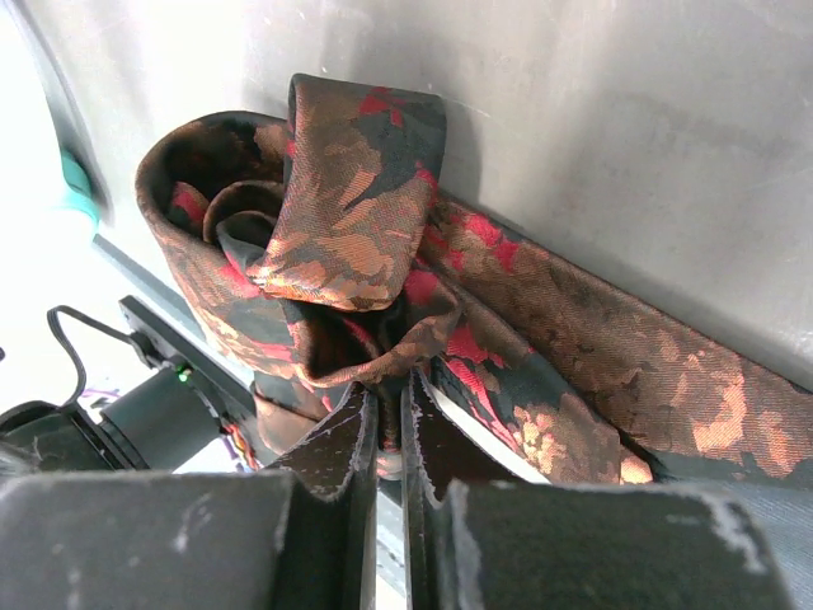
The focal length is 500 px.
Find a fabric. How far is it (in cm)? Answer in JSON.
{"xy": [323, 261], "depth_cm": 10.4}
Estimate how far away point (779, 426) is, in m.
0.10
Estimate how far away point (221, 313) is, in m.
0.14
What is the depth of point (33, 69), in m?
0.23
